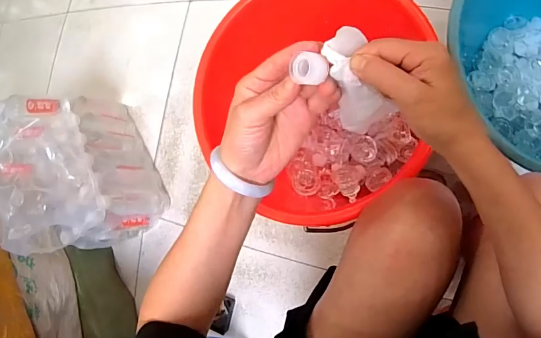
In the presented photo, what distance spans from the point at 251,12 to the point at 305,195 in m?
0.307

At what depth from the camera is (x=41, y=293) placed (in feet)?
2.632

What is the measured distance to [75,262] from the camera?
92.7 centimetres

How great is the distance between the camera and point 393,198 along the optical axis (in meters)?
0.388

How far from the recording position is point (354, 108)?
1.029ft

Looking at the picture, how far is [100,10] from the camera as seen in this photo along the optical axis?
1152mm

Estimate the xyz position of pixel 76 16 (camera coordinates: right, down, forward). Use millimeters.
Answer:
(-660, -512, 1190)

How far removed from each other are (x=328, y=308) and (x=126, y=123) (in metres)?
0.805

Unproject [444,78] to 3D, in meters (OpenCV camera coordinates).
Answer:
(0.116, -0.060, 0.248)

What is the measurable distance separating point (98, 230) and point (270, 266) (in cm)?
40.1

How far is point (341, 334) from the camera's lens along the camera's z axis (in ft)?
1.328

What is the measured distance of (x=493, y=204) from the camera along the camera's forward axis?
10.59 inches

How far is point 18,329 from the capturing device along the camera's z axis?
67.5cm

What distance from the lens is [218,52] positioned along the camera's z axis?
1.889 feet

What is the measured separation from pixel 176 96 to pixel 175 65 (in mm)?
91

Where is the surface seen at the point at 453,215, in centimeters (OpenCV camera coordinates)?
(17.5, 4.6, 36.1)
